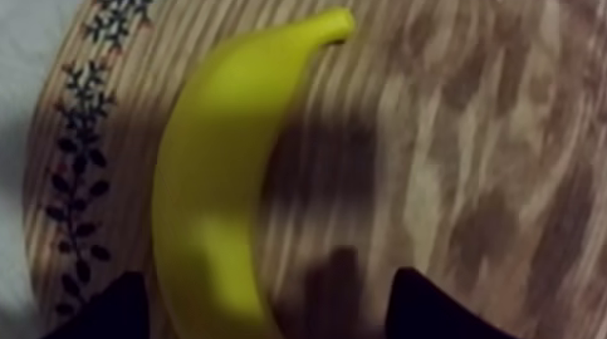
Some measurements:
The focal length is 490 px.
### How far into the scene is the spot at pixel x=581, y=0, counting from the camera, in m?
0.18 metres

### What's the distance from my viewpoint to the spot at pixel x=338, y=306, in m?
0.18 metres

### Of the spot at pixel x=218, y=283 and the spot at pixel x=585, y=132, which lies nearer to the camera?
the spot at pixel x=218, y=283

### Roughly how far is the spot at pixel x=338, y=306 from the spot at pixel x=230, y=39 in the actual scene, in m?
0.11 metres

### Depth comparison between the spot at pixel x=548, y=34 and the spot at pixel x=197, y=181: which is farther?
the spot at pixel x=548, y=34

